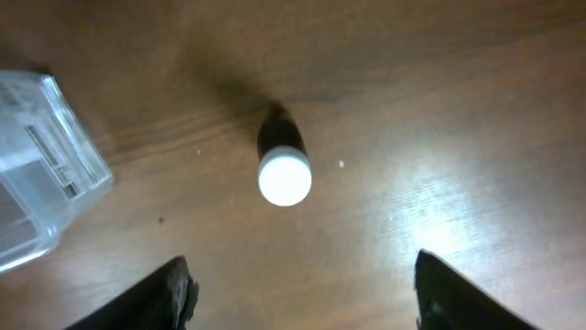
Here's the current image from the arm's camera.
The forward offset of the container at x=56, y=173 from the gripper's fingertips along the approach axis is 119 mm.
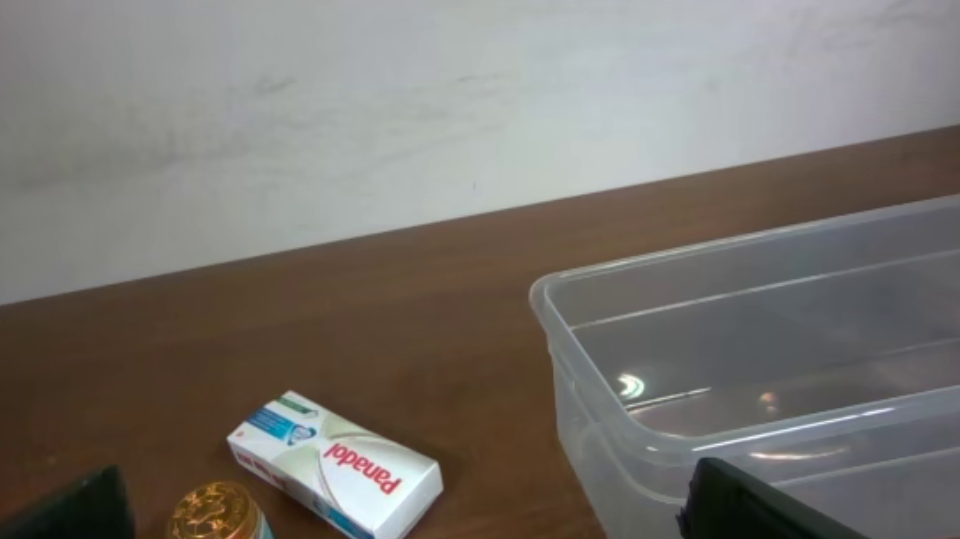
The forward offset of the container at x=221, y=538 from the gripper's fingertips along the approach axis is 99 mm.
